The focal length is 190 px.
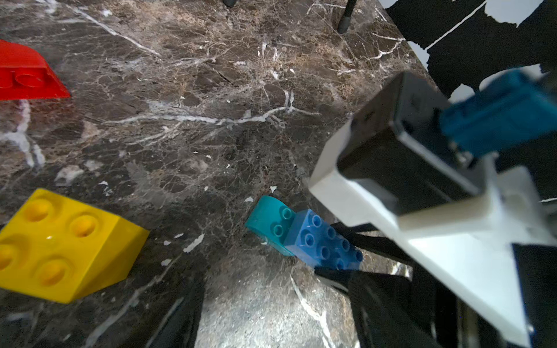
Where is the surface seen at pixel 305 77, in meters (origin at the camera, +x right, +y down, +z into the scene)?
(0.046, -0.121, 0.278)

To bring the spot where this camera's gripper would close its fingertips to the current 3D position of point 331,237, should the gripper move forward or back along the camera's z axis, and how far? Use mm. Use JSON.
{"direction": "forward", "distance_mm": 61}

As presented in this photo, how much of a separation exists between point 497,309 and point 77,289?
0.151 meters

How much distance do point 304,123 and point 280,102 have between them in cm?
3.9

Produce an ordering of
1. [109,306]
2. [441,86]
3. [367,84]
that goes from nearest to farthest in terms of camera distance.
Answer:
1. [109,306]
2. [367,84]
3. [441,86]

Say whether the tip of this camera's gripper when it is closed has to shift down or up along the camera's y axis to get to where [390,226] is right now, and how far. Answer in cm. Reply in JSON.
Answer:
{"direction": "up", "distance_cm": 3.1}

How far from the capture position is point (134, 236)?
0.381 ft

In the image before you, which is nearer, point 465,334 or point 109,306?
point 465,334

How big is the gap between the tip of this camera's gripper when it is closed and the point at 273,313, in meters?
0.094

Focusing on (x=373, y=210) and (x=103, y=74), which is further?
(x=103, y=74)

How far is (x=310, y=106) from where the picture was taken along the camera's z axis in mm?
263

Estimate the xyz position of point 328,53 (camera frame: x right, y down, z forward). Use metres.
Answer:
(0.089, -0.177, 0.318)

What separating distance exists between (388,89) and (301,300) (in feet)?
0.582

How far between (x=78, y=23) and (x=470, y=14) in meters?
0.669

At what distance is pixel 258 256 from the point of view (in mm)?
175

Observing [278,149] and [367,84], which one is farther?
[367,84]

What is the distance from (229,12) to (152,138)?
19.9 cm

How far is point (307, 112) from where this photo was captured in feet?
0.845

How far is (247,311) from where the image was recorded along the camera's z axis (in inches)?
6.22

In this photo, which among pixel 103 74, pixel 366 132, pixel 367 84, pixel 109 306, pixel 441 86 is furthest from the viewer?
pixel 441 86

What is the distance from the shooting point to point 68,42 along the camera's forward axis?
174 mm

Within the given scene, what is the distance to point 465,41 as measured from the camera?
1.412ft

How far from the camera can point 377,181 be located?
6.2 centimetres

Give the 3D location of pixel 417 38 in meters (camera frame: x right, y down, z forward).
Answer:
(0.367, -0.311, 0.495)

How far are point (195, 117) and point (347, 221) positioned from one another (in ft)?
0.564

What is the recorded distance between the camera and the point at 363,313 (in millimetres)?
82

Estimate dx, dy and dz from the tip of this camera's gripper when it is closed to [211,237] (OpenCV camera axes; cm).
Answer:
(-5.3, 0.4, 7.0)
